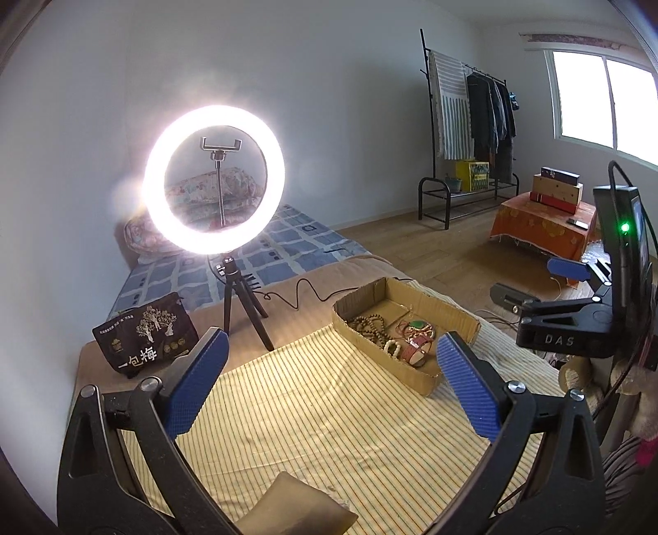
Question: Where along the depth axis is the surface at (483, 149), counting from the camera? Report lengths in cm. Digits only.
Answer: 202.7

Question: Next: the surface at (367, 124) or the surface at (450, 289), which is closer to the camera?
Answer: surface at (450, 289)

Question: Quick one: how much further out is the surface at (509, 333) than the surface at (164, 342)? Report lengths in cm. Digits only.
Answer: 36.9

